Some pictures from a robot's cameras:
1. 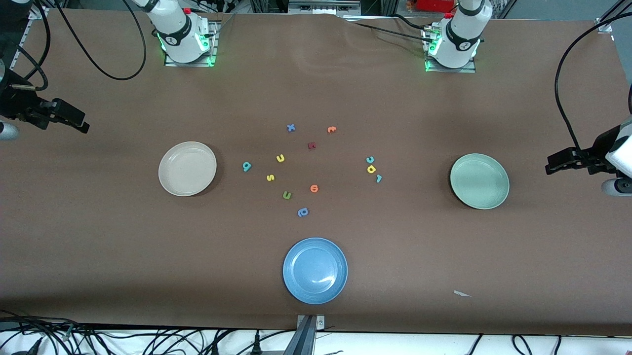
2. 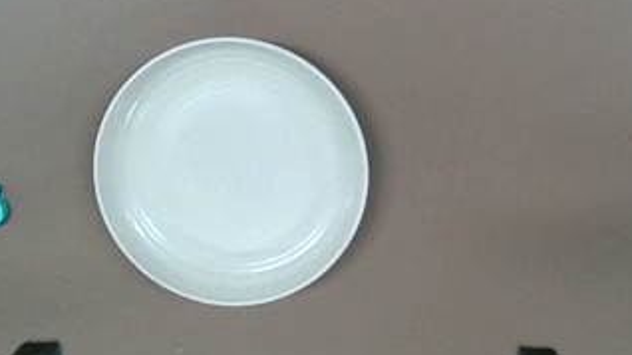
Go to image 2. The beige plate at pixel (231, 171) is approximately 20.0 cm in width.
